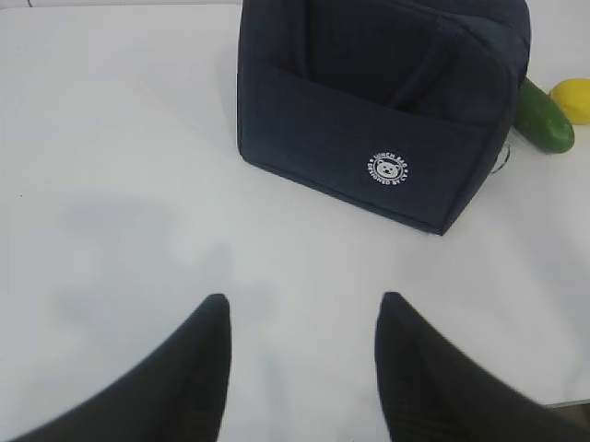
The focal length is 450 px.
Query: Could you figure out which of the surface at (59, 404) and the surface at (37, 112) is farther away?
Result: The surface at (37, 112).
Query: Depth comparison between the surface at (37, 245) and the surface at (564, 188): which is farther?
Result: The surface at (564, 188).
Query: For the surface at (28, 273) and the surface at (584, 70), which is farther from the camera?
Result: The surface at (584, 70).
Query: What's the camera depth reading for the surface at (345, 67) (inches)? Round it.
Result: ~13 inches.
